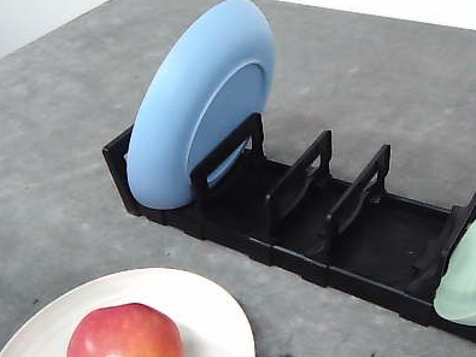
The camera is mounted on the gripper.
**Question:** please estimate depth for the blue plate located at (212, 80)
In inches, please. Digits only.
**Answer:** 16.5

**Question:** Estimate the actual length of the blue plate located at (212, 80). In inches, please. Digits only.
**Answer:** 7.2

